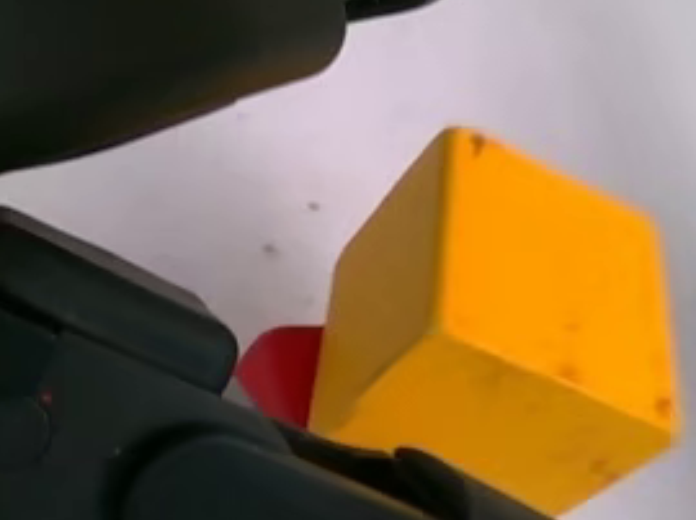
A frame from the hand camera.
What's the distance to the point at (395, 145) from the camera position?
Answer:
I'd estimate 31.3 cm.
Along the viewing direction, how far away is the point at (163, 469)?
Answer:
About 8.1 cm.
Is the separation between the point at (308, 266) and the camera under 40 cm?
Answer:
Yes.
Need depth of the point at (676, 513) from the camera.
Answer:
28.7 cm or so.
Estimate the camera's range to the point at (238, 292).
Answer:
Roughly 25.2 cm from the viewpoint.
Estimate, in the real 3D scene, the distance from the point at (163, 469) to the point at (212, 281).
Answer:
It comes to 17.1 cm.
